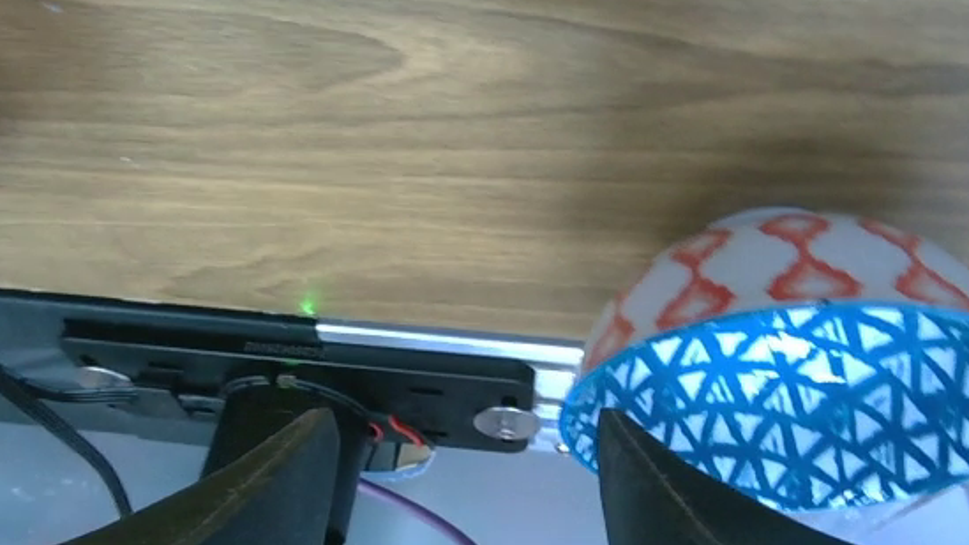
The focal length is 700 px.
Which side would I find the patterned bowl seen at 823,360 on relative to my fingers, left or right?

Hmm, right.

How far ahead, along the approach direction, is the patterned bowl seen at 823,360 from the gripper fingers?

Around 4.7 cm to go.

